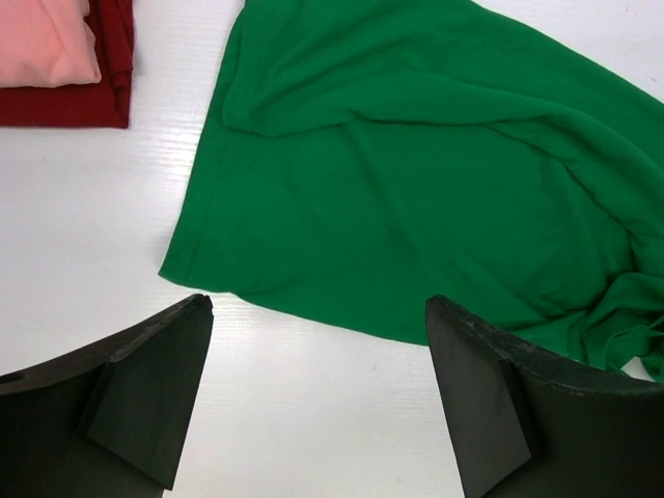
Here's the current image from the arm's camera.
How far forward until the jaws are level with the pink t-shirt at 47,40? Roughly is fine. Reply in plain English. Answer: I'd say 7 inches.
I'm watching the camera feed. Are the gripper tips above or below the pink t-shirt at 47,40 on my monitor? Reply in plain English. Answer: The gripper tips appear below the pink t-shirt at 47,40 in the image.
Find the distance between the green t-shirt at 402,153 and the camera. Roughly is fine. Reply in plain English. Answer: About 13 inches.
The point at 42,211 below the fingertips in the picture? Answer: No.
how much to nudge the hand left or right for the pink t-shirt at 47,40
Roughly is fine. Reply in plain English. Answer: My estimate is 7 inches to the left.
